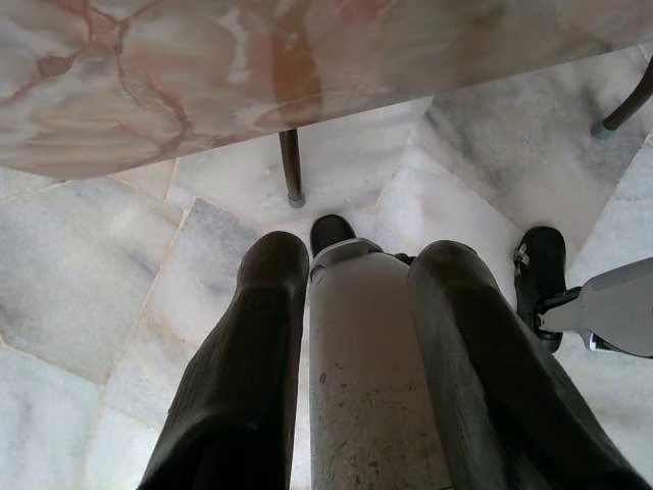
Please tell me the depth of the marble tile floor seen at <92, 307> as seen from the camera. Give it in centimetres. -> 64 centimetres.
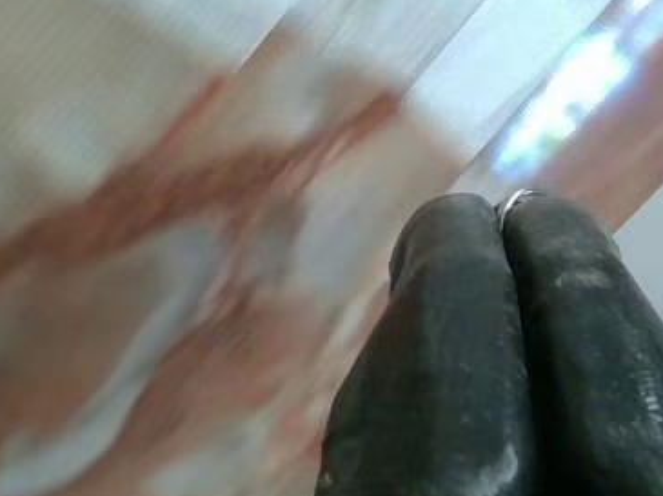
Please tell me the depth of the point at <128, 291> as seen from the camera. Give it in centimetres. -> 13 centimetres.
